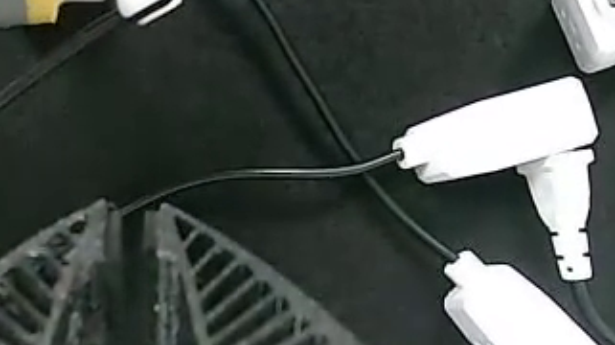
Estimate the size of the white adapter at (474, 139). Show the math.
Real span ≈ 5.8 cm
Edge pixels: (398, 160), (591, 108)
Span in the image = √((591 − 398)² + (160 − 108)²) = 200 px
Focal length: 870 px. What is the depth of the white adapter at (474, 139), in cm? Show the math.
Distance from the camera = focal length × real span ÷ span in the image = 870 × 5.8 ÷ 200 = 25.2 cm
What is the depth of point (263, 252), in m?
0.268
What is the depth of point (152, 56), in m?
0.276
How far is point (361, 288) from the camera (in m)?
0.269
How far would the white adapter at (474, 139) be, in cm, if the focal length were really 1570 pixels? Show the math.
Distance from the camera = focal length × real span ÷ span in the image = 1570 × 5.8 ÷ 200 = 45.5 cm
